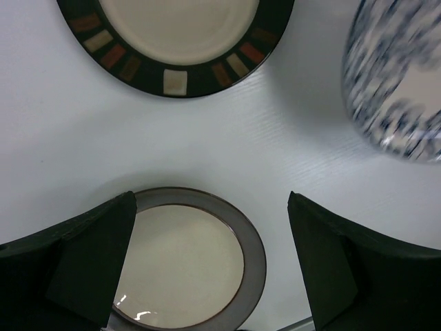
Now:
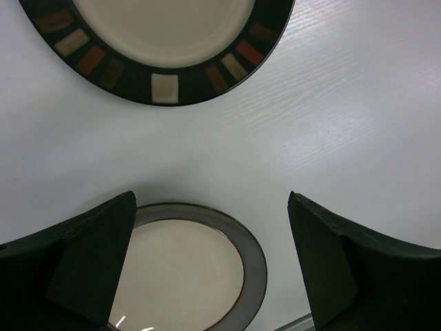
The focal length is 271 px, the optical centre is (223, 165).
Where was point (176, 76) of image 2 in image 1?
[185, 72]
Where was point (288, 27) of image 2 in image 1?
[288, 32]
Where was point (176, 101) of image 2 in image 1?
[184, 94]
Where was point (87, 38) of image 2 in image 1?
[111, 38]
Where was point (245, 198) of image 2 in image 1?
[247, 190]
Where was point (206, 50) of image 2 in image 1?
[213, 50]
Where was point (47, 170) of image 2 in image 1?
[69, 154]
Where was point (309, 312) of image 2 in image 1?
[310, 314]
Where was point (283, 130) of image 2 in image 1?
[284, 126]
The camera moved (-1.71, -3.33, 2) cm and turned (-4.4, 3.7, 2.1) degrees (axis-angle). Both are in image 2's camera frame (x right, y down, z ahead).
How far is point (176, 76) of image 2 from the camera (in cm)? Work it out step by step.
In image 1: (185, 72)
Lens distortion: small
Corrected for the turn = (185, 72) rotated by (4.4, -3.7, -2.1) degrees = (162, 49)
Parallax in y = 49 - 76 = -27 px
Pixels from centre = 49 - 165 = -116 px
Depth = (focal length * move down - pixels from centre * move ahead) / parallax = (271 * (-3.33) - (-116) * 2) / (-27) = (-902.43 - (-232)) / (-27) = -670.43 / (-27) = 24.8 cm
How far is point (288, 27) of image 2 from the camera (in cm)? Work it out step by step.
In image 1: (288, 32)
Lens distortion: small
Corrected for the turn = (288, 32) rotated by (4.4, -3.7, -2.1) degrees = (267, 5)
Parallax in y = 5 - 27 = -22 px
Pixels from centre = 5 - 165 = -160 px
Depth = (focal length * move down - pixels from centre * move ahead) / parallax = (271 * (-3.33) - (-160) * 2) / (-22) = (-902.43 - (-320)) / (-22) = -582.43 / (-22) = 26.5 cm
